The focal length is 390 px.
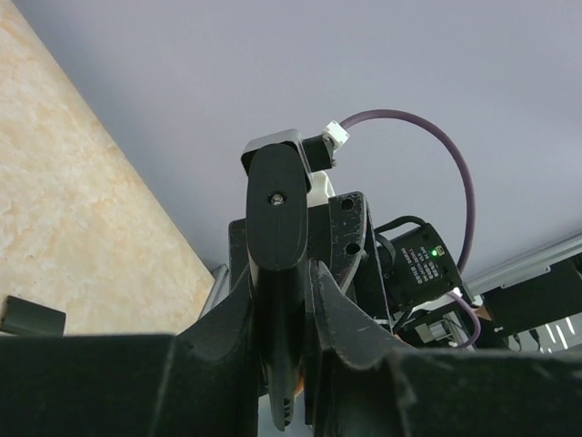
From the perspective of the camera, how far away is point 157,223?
2.352 ft

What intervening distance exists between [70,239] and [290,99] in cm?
43.6

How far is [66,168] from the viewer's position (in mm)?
569

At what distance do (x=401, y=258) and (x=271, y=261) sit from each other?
0.233 metres

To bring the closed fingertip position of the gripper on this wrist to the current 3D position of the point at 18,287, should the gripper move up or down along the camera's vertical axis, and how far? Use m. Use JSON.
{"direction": "down", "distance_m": 0.054}

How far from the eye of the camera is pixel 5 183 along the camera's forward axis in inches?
18.17

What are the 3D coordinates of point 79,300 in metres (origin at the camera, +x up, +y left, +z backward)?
(-0.102, 0.261, -0.480)

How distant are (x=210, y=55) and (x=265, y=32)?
0.107 metres

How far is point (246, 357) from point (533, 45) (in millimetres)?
785

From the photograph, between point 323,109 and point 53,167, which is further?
point 323,109

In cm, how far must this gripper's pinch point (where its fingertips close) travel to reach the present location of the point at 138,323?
47.5

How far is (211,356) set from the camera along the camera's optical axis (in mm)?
68

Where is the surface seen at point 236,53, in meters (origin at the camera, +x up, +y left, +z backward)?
(0.294, 0.096, -0.698)

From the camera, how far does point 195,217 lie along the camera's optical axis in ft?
2.703

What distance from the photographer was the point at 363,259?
22.9cm

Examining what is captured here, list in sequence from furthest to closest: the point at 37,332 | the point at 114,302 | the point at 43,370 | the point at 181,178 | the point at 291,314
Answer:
the point at 181,178 → the point at 114,302 → the point at 37,332 → the point at 291,314 → the point at 43,370

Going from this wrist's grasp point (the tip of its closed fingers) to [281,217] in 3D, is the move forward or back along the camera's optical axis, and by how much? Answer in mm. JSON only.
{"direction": "back", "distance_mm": 55}

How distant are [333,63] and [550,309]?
2.444 feet

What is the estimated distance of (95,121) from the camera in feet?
2.255

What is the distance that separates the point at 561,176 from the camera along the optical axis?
751 millimetres

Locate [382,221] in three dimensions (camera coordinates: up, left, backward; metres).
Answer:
(-0.007, -0.188, -0.811)

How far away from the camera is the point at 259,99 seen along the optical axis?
72.7 centimetres

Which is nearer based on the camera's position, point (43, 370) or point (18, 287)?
point (43, 370)

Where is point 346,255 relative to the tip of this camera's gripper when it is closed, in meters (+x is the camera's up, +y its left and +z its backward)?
(-0.001, -0.031, -0.068)

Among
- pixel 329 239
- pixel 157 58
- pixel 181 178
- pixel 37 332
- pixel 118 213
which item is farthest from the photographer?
pixel 181 178

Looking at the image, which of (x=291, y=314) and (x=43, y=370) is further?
(x=291, y=314)

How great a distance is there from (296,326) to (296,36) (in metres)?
0.671
